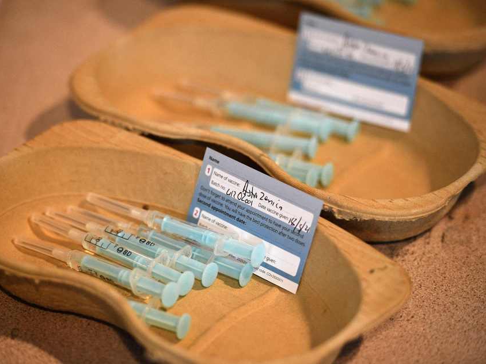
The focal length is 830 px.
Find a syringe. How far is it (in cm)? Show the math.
Position in the image: (179, 245)
Endpoints: (70, 206), (250, 278)
Span in pixels = √((250 − 70)² + (278 − 206)²) = 194 px
True span ≈ 12.3 cm
Distance = focal length × true span / span in pixels = 830 × 12.3 / 194 = 52.6 cm
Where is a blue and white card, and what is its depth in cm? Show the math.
Position in the image: (257, 214)
Endpoints: (201, 168), (307, 256)
Span in pixels = √((307 − 201)² + (256 − 168)²) = 138 px
True span ≈ 8.5 cm
Distance = focal length × true span / span in pixels = 830 × 8.5 / 138 = 51.1 cm
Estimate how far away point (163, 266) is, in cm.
50.5
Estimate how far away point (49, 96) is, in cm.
70.5
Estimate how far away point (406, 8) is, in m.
0.747
